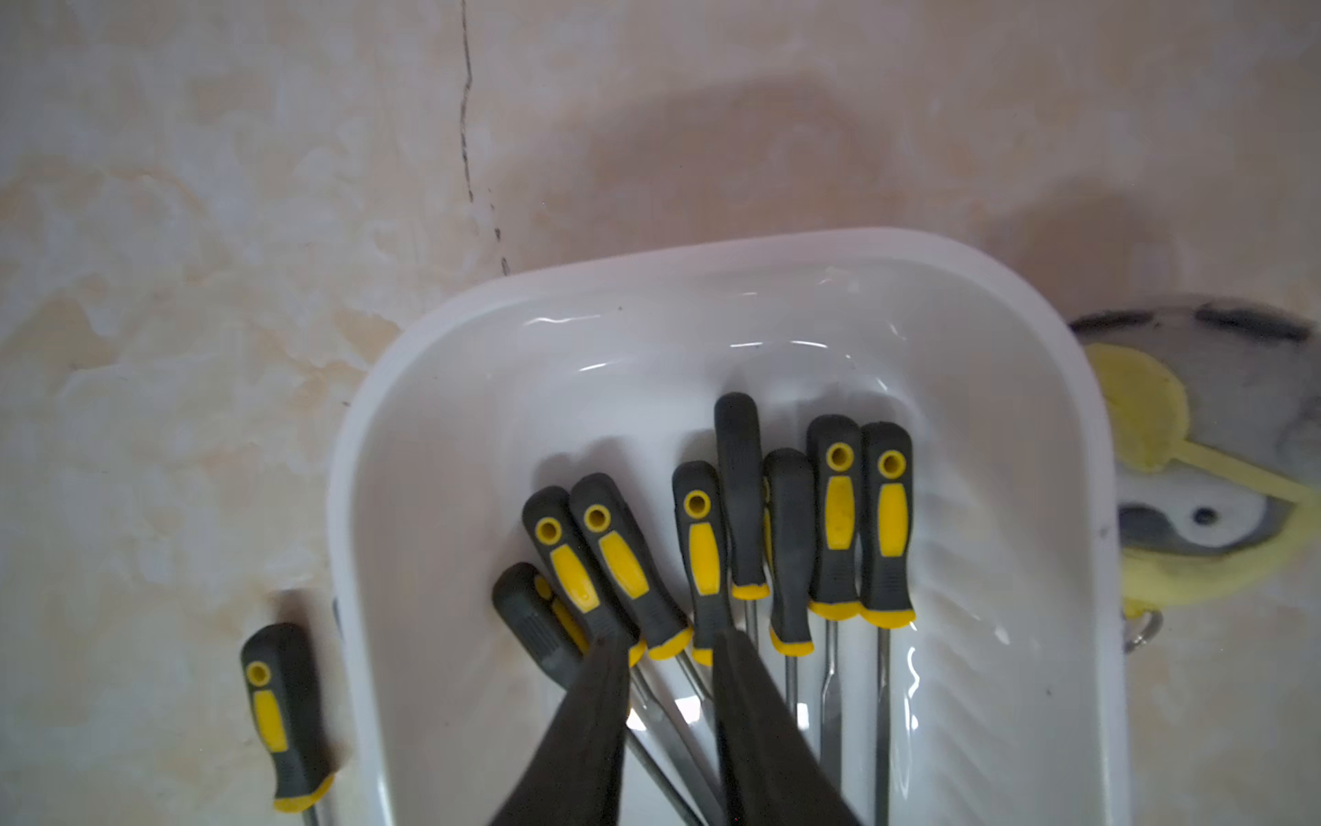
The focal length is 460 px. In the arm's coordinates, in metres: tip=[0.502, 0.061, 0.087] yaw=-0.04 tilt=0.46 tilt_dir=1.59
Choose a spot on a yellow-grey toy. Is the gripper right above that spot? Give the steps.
Yellow-grey toy: at (1178, 444)
Going straight down, the gripper lands at: (671, 558)
Gap right in the picture ≈ 0.123 m
Gap up in the picture ≈ 0.043 m
Picture right, in the arm's axes = (cos(yaw), sin(yaw)) = (cos(-0.04), sin(-0.04)) = (0.999, -0.040)
Picture up, in the arm's axes = (-sin(yaw), cos(yaw)) = (0.040, 0.999)
Move = gap right * picture right + gap up * picture up = 0.123 * (0.999, -0.040) + 0.043 * (0.040, 0.999) = (0.125, 0.038) m
New position = tip + move = (0.502, 0.061) + (0.125, 0.038) = (0.627, 0.099) m
Distance to move = sqrt(0.125^2 + 0.038^2) = 0.131 m
Lined up (within 0.02 m)? 0.131 >= 0.02, so no
